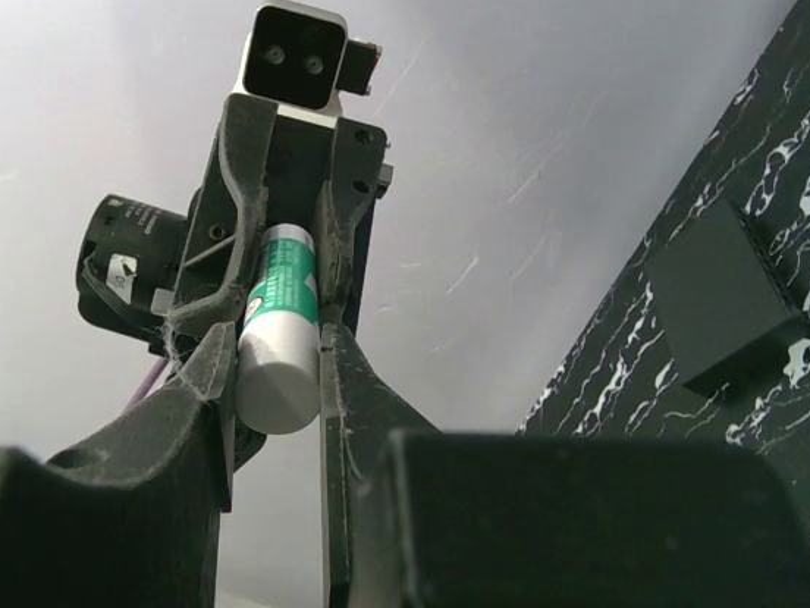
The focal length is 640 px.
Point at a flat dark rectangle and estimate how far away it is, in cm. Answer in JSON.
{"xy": [721, 292], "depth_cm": 54.0}
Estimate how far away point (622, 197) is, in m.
0.75
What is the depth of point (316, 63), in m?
0.29
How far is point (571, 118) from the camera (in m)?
0.72
